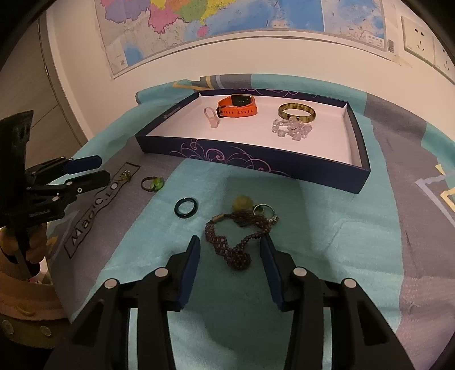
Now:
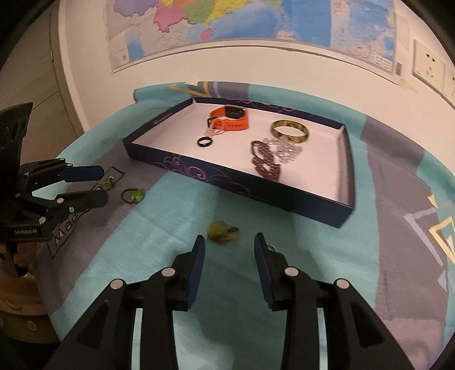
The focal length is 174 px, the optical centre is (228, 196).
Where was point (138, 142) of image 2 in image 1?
[152, 134]
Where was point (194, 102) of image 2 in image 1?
[200, 95]
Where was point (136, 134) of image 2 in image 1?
[148, 128]
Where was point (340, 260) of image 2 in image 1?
[363, 222]
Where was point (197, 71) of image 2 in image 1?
[197, 68]
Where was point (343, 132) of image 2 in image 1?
[347, 109]
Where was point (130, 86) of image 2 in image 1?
[131, 90]
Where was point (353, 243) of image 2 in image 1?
[373, 206]
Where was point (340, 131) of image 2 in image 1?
[344, 109]
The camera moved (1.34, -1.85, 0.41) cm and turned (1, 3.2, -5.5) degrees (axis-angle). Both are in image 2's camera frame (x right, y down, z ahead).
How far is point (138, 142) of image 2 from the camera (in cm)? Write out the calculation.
In image 1: (152, 134)
Lens distortion: too large to triangulate
Depth ≈ 23.7 cm
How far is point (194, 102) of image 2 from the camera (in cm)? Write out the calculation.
In image 1: (200, 95)
Lens distortion: too large to triangulate
Depth ≈ 32.2 cm
